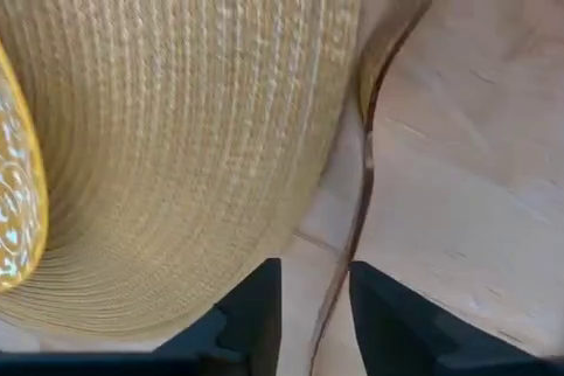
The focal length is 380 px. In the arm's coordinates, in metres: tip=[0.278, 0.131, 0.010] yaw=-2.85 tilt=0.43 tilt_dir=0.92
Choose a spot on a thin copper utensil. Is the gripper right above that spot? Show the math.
Thin copper utensil: at (359, 210)
Where the gripper would land: (334, 235)
Offset right in the image: about 0.007 m
Offset up in the image: about 0.012 m
Image right, in the arm's axes = (cos(yaw), sin(yaw)) = (cos(-2.85), sin(-2.85)) = (-0.958, -0.287)
Image up, in the arm's axes = (-sin(yaw), cos(yaw)) = (0.287, -0.958)
Move = offset right * image right + offset up * image up = 0.007 * (-0.958, -0.287) + 0.012 * (0.287, -0.958) = (-0.003, -0.014) m
Target = tip + move = (0.278, 0.131) + (-0.003, -0.014) = (0.275, 0.117) m
Length of the move = sqrt((-0.003)^2 + (-0.014)^2) = 0.014 m
Lined up (within 0.02 m)? 0.014 < 0.02, so yes
